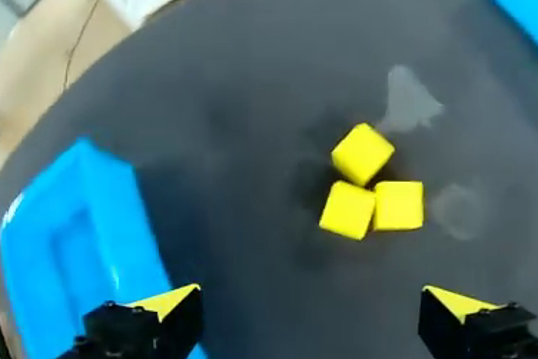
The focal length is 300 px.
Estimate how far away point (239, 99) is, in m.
0.25
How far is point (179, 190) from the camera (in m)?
0.24
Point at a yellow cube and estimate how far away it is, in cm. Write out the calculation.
Position in the image: (361, 153)
Opposite edges: (342, 173), (379, 136)
Size in pixels = sqrt((379 - 342)**2 + (173 - 136)**2) = 52 px
Real size ~ 3.7 cm
Distance from the camera = focal length * real size / size in pixels = 300 * 3.7 / 52 = 21.3 cm
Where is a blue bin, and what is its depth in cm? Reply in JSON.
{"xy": [77, 245], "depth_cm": 23.5}
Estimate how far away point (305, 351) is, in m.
0.20
